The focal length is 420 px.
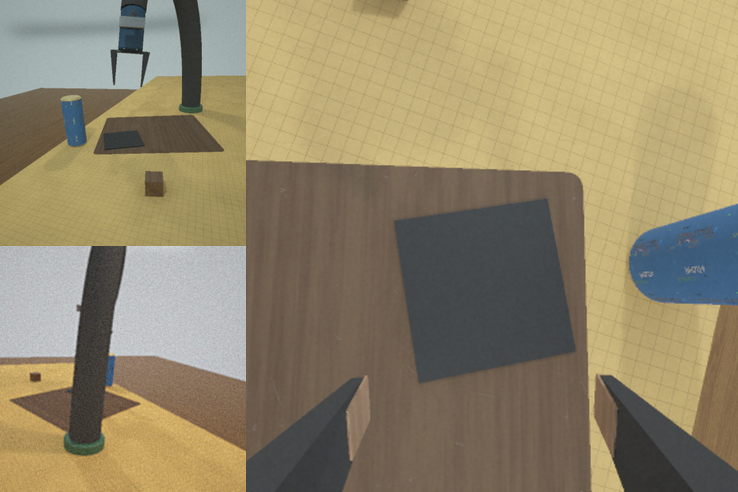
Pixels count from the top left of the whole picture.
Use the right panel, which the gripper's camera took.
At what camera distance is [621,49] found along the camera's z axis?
1.051ft

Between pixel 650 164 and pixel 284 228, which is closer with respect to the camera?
pixel 284 228

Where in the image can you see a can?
(732,254)

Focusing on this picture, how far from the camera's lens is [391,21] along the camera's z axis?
0.30 m

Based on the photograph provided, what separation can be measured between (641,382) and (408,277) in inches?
6.85

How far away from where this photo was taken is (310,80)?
0.931 ft

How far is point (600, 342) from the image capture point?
0.959 feet

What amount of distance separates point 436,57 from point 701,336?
0.27 metres

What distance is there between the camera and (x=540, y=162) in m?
0.30

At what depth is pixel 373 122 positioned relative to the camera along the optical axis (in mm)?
287

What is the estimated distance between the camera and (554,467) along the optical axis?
0.28 m

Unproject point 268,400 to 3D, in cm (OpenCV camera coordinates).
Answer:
(-13.7, 9.4, 25.7)

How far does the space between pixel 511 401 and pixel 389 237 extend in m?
0.14

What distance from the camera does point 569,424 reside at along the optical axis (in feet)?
0.93

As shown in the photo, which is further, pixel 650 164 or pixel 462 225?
pixel 650 164

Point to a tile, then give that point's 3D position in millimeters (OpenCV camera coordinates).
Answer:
(483,288), at (-6, 28, 281)

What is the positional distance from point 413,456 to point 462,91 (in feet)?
0.80

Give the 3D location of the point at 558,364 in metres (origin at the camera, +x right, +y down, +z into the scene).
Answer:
(0.045, 0.080, 0.286)
